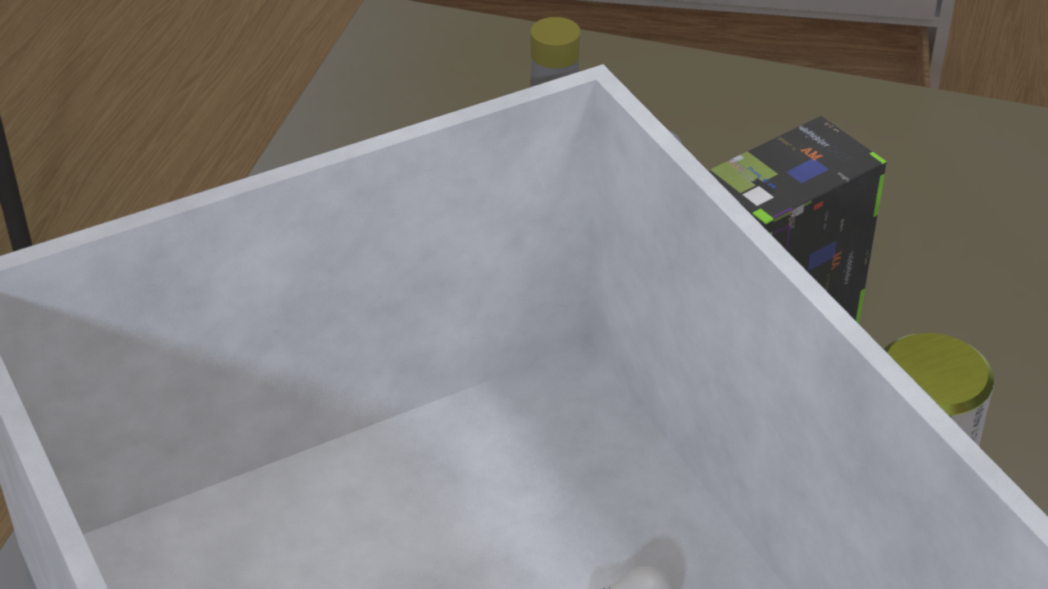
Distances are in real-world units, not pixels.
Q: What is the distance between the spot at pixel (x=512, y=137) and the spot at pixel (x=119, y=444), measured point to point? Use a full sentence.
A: Measured in 3D, the distance from the spot at pixel (x=512, y=137) to the spot at pixel (x=119, y=444) is 29.4 cm.
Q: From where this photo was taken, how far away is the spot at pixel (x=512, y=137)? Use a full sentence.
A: The depth of the spot at pixel (x=512, y=137) is 106.0 cm.
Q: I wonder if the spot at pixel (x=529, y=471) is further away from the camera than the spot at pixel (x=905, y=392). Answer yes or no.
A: Yes
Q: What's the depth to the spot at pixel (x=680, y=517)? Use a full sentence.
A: From the viewpoint of this photo, the spot at pixel (x=680, y=517) is 109.8 cm away.
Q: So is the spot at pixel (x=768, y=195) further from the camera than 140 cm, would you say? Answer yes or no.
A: No
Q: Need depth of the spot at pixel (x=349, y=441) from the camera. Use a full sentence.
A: Measured from the camera, the spot at pixel (x=349, y=441) is 114.5 cm away.
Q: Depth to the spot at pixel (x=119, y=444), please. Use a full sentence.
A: Looking through the camera, the spot at pixel (x=119, y=444) is about 105.8 cm away.
